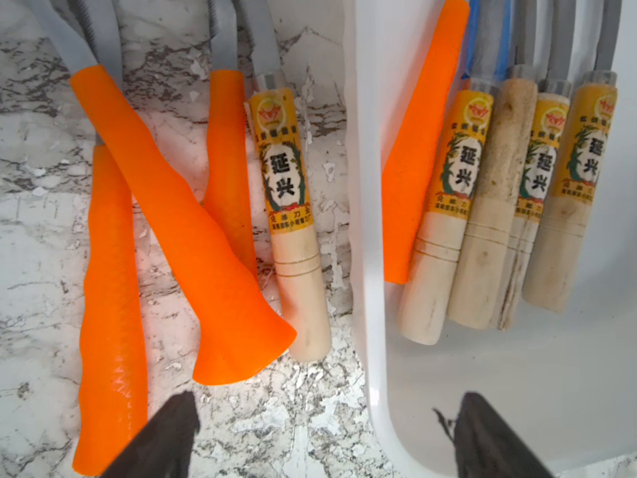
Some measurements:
1. Suppose the orange-handled sickle located at (x=113, y=394) moved straight down the image without any sideways drift. Would it end up in the right half of the frame?
No.
2. To bring the pale wood handle located at (x=474, y=296) to the middle of the view, should the image content be dragged right or left?
Left.
3. If a grasp were aimed at the exact centre of this view, on which side of the pale wood handle located at (x=474, y=296) would the gripper close, left or right?
Left.
4. Which direction, right or left, do you sweep the orange-handled sickle located at (x=113, y=394) to get it closer to the gripper, as the camera sees it?
Right.
